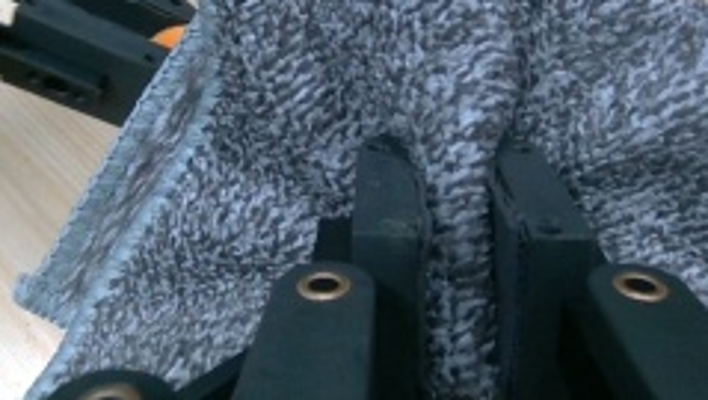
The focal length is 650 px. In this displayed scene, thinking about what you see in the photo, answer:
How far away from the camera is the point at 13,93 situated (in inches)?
9.94

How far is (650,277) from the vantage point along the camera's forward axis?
7.1 cm

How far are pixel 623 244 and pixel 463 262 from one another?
3.1 cm

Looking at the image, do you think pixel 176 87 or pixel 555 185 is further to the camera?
pixel 176 87

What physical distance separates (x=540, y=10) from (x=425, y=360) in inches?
2.49

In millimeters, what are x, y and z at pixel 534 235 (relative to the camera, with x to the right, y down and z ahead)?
(21, 4, 75)

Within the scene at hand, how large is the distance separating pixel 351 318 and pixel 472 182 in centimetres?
3.3

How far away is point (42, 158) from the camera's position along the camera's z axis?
237 mm

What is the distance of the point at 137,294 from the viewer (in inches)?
4.15

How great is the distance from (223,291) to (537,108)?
6.1 centimetres

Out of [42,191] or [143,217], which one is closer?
[143,217]

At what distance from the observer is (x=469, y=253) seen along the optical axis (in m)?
0.090

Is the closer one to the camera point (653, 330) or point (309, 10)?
point (653, 330)

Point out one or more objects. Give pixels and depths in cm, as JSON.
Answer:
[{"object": "cloth", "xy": [472, 10], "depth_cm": 9.5}]

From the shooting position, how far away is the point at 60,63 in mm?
146

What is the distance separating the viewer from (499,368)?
0.088 m

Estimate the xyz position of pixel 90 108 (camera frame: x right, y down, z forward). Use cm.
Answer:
(-6.3, -2.2, 15.6)

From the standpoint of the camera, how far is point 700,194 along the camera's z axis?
101 mm
